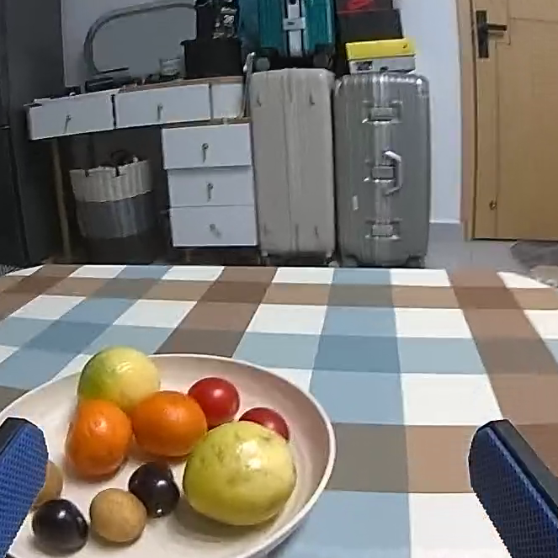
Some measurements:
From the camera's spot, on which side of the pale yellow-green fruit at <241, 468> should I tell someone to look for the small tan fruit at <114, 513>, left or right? Left
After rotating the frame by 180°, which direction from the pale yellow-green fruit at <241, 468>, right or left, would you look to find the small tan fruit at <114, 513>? Right
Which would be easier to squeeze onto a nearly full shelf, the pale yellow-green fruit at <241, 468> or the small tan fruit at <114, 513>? The small tan fruit
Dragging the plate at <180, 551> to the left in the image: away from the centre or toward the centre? Away from the centre
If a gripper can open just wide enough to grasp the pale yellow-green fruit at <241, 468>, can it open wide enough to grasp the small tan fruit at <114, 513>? Yes
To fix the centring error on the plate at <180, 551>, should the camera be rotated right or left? Left
